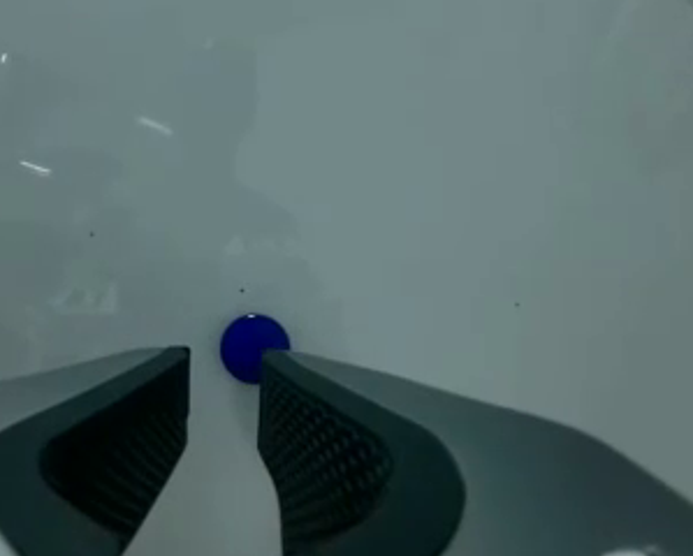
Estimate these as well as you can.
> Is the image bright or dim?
The image is rather dim, with a dull greenish-grey cast.
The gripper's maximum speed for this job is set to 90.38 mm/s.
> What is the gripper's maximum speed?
The gripper's maximum speed is 90.38 mm/s.
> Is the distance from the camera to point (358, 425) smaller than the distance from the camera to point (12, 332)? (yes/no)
Yes
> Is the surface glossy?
Yes, the surface shows shiny reflections.
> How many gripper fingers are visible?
Two gripper fingers are visible.
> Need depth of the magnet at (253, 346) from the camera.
It's about 15.4 centimetres away.
